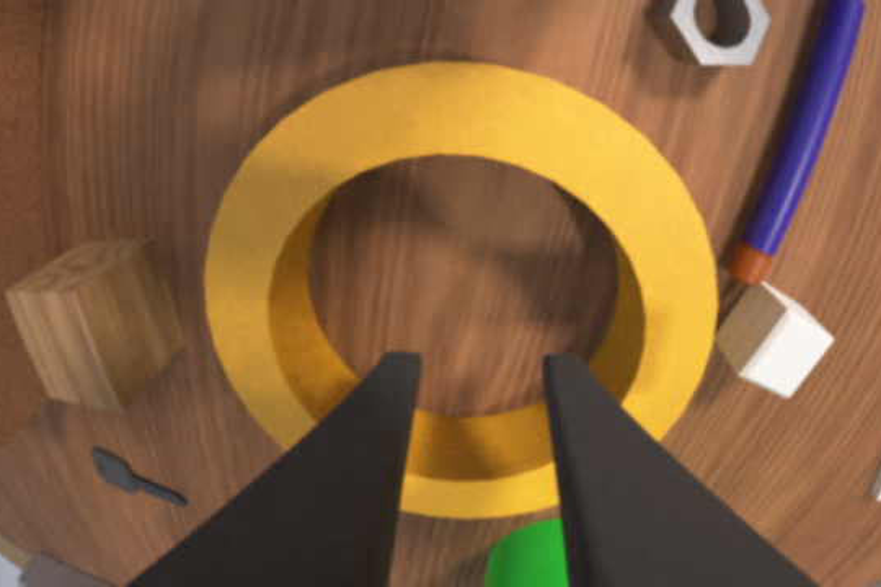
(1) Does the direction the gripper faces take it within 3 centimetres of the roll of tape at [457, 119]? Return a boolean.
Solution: False
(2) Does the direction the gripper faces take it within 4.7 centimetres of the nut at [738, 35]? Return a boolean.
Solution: False
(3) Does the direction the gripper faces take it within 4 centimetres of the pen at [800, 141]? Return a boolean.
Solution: False
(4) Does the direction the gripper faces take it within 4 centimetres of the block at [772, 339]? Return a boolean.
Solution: False
